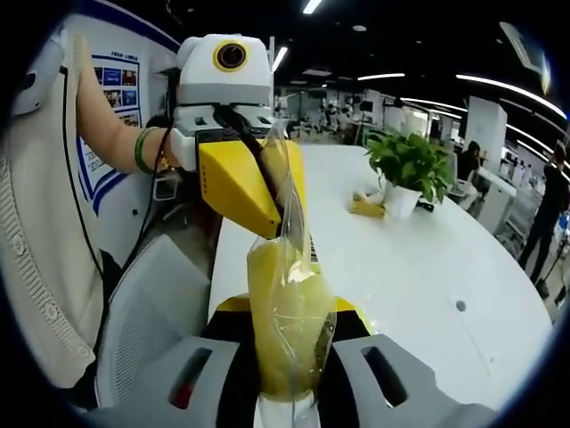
The long white table seen at (x=418, y=267) sits 421mm from the camera.
Seen from the camera, the small potted green plant seen at (x=411, y=165) lies at a depth of 489mm.
The distance of the spot at (x=248, y=128) from the small potted green plant seen at (x=411, y=165) is about 578mm.
The range from the camera to the spot at (x=248, y=128) is 104mm.
Relative to the camera, the spot at (x=219, y=284) sits at a depth of 399mm.
Seen from the camera, the spot at (x=329, y=267) lies at a depth of 453mm.
When the spot at (x=255, y=179) and the spot at (x=346, y=84) are compared by camera distance, the farther is the spot at (x=346, y=84).
